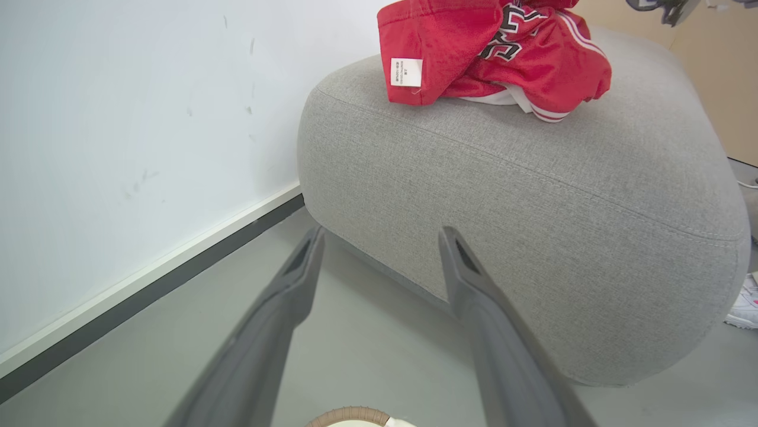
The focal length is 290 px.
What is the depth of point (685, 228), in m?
0.24
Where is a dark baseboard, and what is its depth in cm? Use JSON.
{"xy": [158, 288], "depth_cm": 46.8}
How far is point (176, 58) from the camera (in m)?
0.36
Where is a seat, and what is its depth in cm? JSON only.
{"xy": [533, 196], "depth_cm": 27.9}
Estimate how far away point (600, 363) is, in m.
0.31
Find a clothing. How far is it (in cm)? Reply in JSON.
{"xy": [492, 53], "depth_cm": 29.2}
